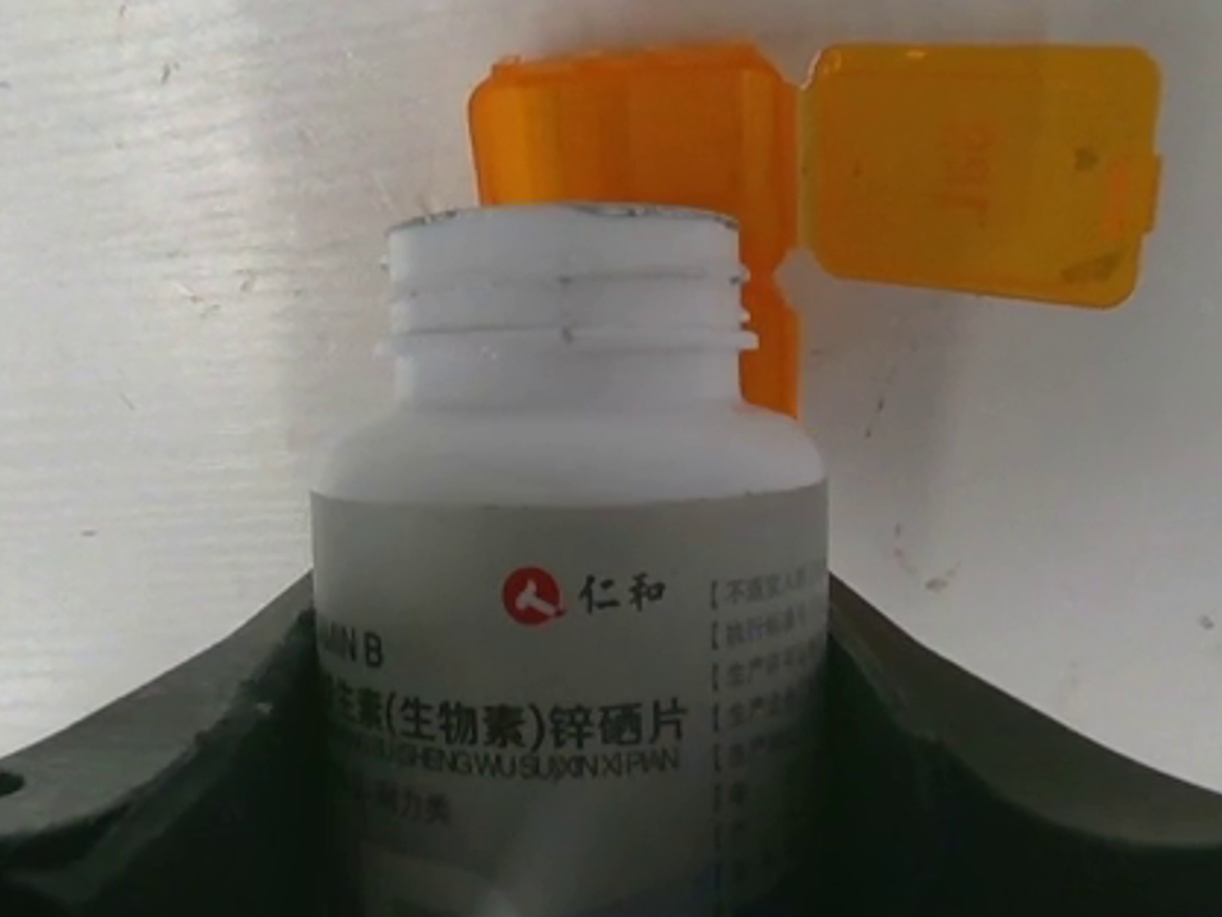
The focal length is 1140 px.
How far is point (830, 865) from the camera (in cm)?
11.1
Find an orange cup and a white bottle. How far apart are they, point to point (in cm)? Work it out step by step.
Orange cup: pixel (631, 136), depth: about 13.7 cm
White bottle: pixel (572, 604), depth: about 9.1 cm
Offset across the image: about 5.0 cm
Depth offset = 13.7 - 9.1 = 4.6 cm
Total distance = sqrt(offset across the image^2 + depth offset^2) = sqrt(5.0^2 + 4.6^2) = 6.8 cm
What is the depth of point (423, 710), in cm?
9.4
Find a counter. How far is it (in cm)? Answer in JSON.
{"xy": [1, 165], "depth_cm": 16.5}
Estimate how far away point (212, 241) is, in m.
0.169
